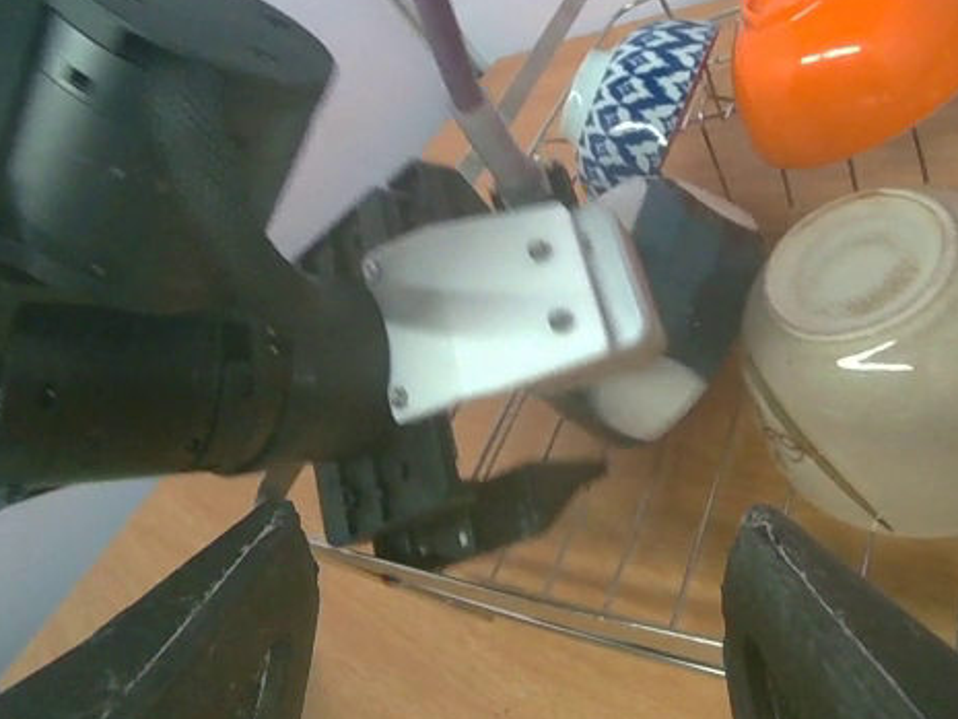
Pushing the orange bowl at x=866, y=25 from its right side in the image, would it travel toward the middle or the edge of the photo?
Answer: the middle
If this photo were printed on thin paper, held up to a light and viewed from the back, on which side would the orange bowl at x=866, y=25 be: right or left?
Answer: left
